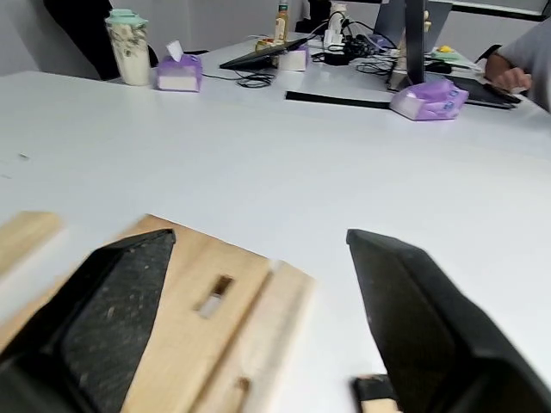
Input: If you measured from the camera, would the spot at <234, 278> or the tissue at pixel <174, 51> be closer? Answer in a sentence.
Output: The spot at <234, 278> and the tissue at pixel <174, 51> differ in depth, and the closer of them is the spot at <234, 278>.
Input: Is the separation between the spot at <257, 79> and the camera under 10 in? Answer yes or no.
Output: No
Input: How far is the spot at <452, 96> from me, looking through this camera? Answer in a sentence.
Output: The distance between the lens and the spot at <452, 96> is 535 mm.
